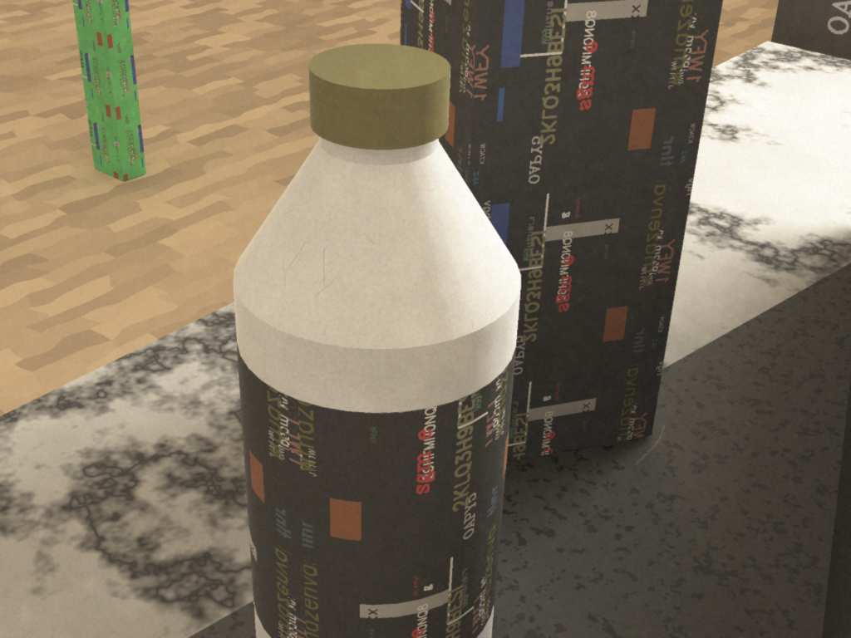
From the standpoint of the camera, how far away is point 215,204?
7.903 ft

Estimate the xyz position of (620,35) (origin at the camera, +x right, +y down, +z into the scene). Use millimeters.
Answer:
(55, -80, 320)

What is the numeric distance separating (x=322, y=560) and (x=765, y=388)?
0.746 feet

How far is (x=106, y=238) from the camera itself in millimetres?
2262

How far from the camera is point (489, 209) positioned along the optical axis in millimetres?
335

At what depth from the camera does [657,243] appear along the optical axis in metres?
0.361

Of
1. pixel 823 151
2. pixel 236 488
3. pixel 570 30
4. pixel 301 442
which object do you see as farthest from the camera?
pixel 823 151

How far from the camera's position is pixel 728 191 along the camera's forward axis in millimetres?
591

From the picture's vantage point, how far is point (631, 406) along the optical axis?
15.50 inches

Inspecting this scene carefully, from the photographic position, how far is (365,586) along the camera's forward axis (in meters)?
0.271

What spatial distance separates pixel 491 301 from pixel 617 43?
0.111 metres

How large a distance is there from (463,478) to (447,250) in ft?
0.185

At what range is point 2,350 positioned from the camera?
6.228ft

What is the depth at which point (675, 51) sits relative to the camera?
1.076ft

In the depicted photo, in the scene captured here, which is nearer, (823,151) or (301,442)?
(301,442)

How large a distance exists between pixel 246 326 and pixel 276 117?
2674mm

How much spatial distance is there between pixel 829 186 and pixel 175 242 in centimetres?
180.0

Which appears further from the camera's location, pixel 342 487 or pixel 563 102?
pixel 563 102

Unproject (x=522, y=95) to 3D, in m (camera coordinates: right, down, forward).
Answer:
(0.027, -0.063, 0.320)

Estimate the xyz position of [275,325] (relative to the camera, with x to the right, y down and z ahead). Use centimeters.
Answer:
(-3.2, 0.1, 24.3)

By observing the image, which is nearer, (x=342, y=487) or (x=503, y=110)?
(x=342, y=487)

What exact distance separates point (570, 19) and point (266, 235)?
11.6cm

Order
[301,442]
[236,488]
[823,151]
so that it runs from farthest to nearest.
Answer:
[823,151]
[236,488]
[301,442]
